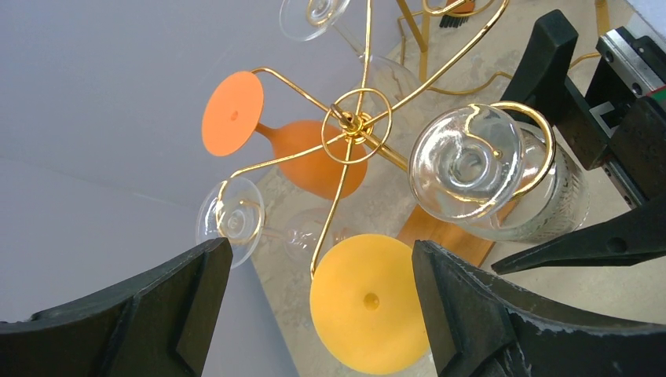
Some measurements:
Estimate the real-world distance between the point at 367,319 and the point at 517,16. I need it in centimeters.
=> 55.9 centimeters
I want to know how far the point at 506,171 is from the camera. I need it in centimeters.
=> 14.8 centimeters
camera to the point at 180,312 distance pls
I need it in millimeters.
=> 99 millimeters
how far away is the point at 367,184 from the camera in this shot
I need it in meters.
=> 0.596 meters
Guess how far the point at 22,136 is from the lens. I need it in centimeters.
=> 45.9 centimeters
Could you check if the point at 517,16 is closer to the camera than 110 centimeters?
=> yes
